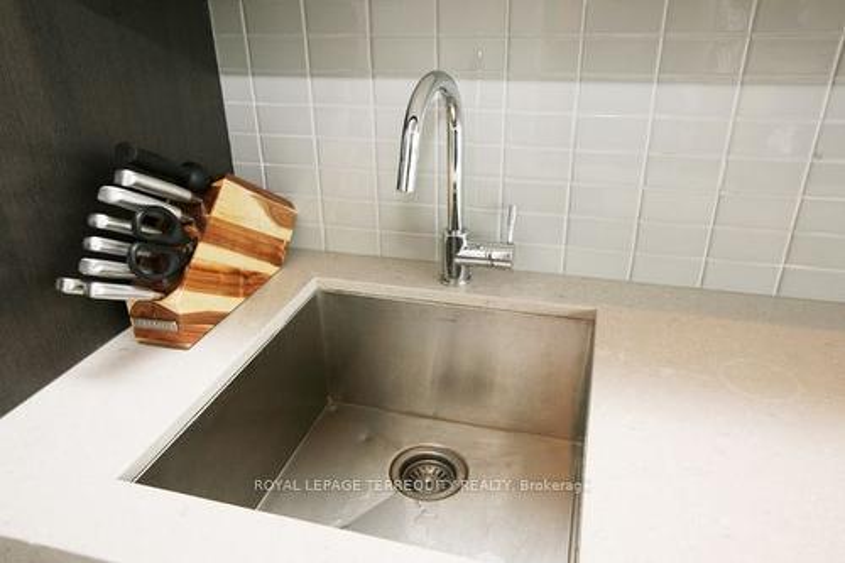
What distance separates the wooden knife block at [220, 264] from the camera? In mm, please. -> approx. 921 millimeters
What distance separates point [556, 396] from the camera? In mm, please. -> approx. 985 millimeters
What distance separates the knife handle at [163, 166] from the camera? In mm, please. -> approx. 863 millimeters
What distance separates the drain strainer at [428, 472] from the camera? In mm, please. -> approx. 971 millimeters
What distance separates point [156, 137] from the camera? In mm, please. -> approx. 932 millimeters
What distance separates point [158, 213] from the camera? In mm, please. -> approx. 830 millimeters
